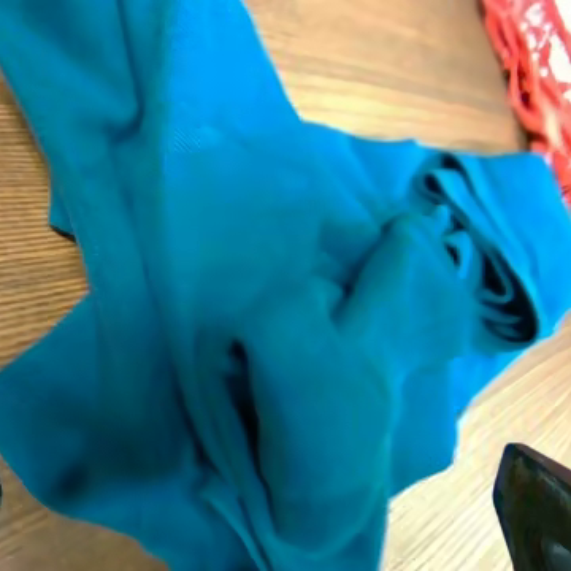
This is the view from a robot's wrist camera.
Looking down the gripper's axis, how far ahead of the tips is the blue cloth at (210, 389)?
0.077 metres
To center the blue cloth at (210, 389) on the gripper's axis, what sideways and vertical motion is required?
0.014 metres to the left and 0.041 metres down
